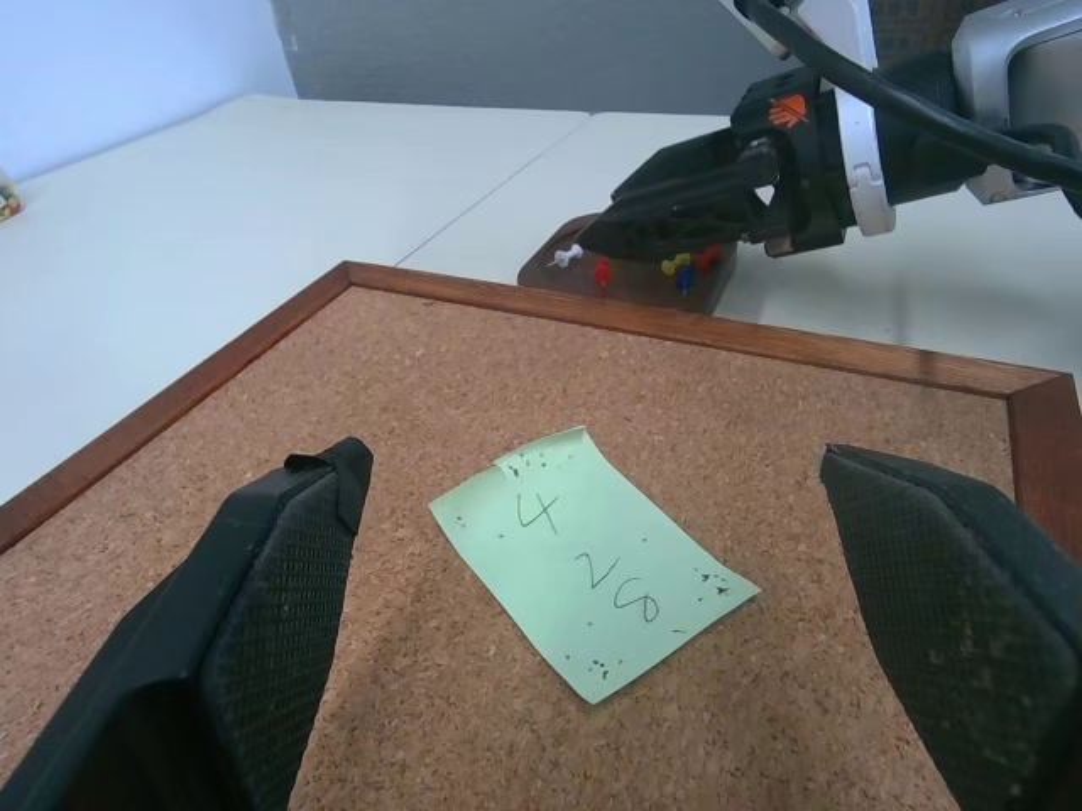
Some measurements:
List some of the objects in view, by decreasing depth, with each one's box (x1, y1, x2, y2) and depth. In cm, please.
1. red push pin: [595, 259, 612, 292], 29.0 cm
2. red push pin: [693, 245, 722, 274], 28.8 cm
3. brown tray: [517, 215, 737, 314], 28.3 cm
4. blue push pin: [676, 265, 695, 296], 27.6 cm
5. green sticky note: [429, 427, 759, 703], 16.3 cm
6. cork board: [0, 289, 1013, 809], 14.4 cm

